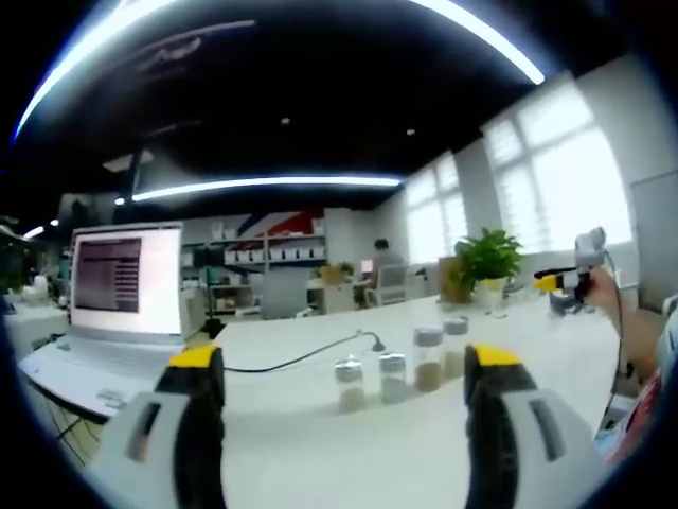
As far as I can tell, the taller bottle at (427, 361) is 1 ft from the camera.
Relative to the spot at (328, 366), the spot at (356, 188) is further back by 16 ft.
In the comparison between the spot at (373, 242) and the spot at (516, 162), the closer to the camera is the spot at (516, 162).
The z-distance from the camera to the spot at (192, 321) is 9 ft.
